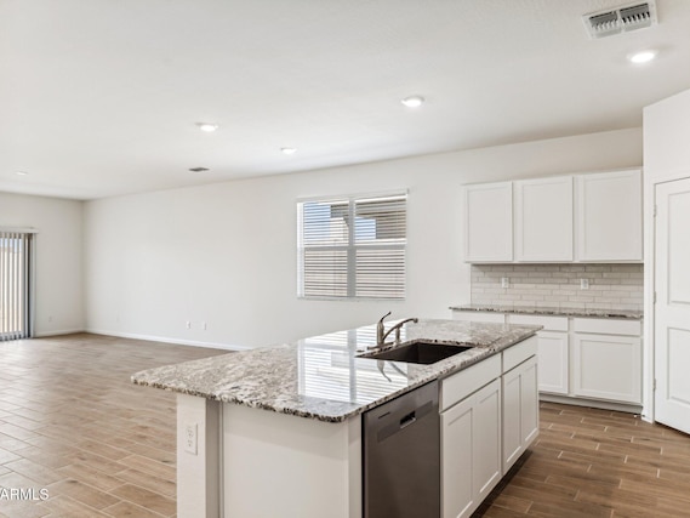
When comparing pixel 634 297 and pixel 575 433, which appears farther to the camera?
pixel 634 297

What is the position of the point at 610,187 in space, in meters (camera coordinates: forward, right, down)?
(4.58, 2.54, -0.68)

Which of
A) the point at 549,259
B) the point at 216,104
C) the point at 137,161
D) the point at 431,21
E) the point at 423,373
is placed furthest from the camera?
the point at 137,161

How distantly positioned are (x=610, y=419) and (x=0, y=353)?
8521 millimetres

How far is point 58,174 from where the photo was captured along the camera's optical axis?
716cm

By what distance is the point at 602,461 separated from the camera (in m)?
3.35

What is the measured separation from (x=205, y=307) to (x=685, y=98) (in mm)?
6989

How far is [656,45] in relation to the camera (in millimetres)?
3016

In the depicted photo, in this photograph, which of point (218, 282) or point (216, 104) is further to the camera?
point (218, 282)

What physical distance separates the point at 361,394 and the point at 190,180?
22.3ft

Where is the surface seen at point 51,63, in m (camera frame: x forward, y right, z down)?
(3.26, -1.97, -1.31)

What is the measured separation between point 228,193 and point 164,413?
4216mm

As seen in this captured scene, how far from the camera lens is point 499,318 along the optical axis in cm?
493

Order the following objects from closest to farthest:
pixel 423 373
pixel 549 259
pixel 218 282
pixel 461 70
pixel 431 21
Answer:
pixel 423 373 → pixel 431 21 → pixel 461 70 → pixel 549 259 → pixel 218 282

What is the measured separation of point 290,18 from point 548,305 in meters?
3.99

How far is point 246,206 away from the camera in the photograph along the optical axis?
7.68 meters

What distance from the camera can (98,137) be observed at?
5145 mm

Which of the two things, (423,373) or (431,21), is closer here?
(423,373)

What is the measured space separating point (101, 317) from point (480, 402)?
9286 mm

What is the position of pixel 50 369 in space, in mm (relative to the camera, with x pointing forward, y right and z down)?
(6426, -3904, 1462)

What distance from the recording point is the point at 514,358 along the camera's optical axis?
3061mm

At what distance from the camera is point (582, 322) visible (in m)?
4.53

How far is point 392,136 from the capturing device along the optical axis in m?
5.13
